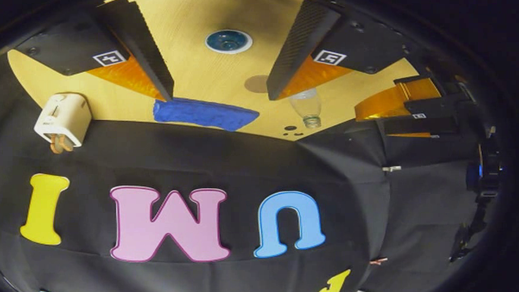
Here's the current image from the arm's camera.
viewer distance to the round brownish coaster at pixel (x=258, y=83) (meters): 0.58
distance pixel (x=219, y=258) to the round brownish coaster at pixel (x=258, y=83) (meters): 0.69
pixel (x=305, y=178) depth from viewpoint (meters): 0.94
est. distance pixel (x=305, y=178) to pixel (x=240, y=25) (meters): 0.81
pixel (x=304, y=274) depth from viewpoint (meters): 0.71
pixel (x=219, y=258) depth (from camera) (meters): 0.59
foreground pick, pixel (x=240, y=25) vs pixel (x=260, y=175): pixel (x=240, y=25)
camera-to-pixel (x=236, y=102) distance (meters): 0.67
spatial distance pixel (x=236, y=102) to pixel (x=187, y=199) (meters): 0.43
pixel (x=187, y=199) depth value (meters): 0.64
